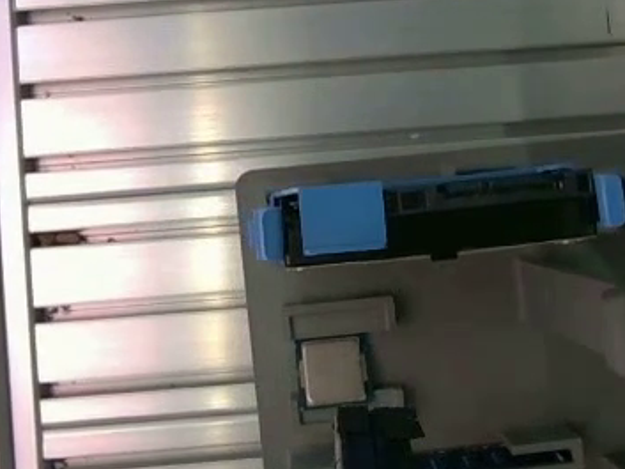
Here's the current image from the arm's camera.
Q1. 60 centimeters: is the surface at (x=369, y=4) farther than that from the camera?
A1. no

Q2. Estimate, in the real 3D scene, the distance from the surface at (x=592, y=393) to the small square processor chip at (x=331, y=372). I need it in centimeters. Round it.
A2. roughly 14 centimeters

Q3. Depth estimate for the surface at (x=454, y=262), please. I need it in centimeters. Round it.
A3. I'd say 37 centimeters.

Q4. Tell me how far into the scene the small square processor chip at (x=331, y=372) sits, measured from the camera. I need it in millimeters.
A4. Close to 365 millimeters.

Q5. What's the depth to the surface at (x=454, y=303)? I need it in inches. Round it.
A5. About 15 inches.

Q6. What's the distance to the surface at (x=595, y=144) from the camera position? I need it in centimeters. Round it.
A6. Close to 37 centimeters.

